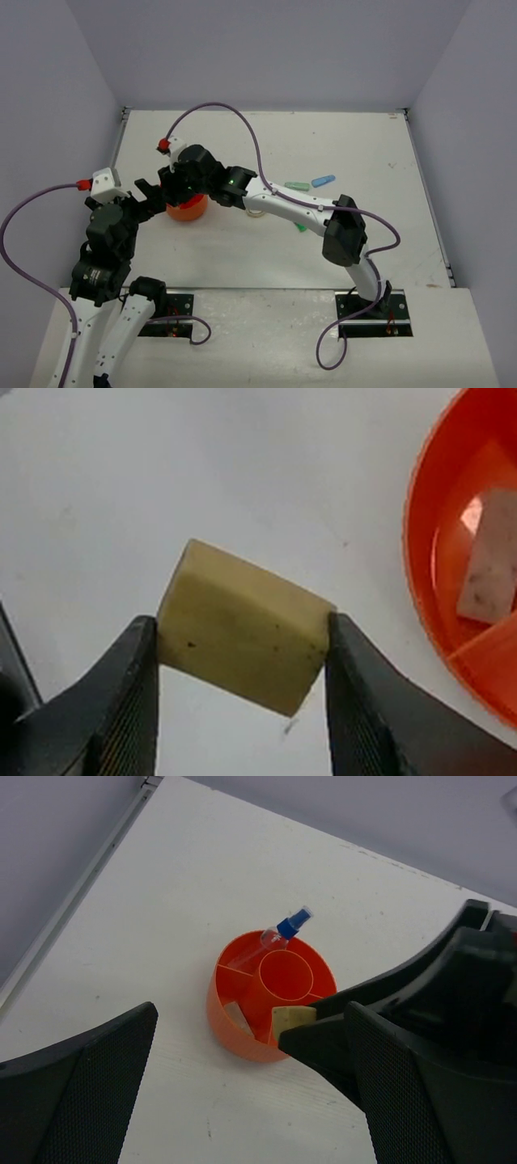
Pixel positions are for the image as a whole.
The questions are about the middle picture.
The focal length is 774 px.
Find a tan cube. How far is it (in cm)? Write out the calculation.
Position in the image: (241, 623)
Edge pixels: (219, 687), (267, 573)
Apparent size = √((267 − 219)² + (687 − 573)²) = 124 px
True size ≈ 2.3 cm
Distance from the camera = focal length × true size / apparent size = 774 × 2.3 / 124 = 14.4 cm
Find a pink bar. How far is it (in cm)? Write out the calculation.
Position in the image: (494, 555)
Edge pixels: (483, 621), (513, 490)
Apparent size = √((513 − 483)² + (621 − 490)²) = 134 px
True size ≈ 5.3 cm
Distance from the camera = focal length × true size / apparent size = 774 × 5.3 / 134 = 30.6 cm
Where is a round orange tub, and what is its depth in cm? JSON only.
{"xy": [453, 459], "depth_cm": 29.0}
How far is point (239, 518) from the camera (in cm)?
39.1
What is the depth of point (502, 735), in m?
0.32
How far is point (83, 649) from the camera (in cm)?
40.9
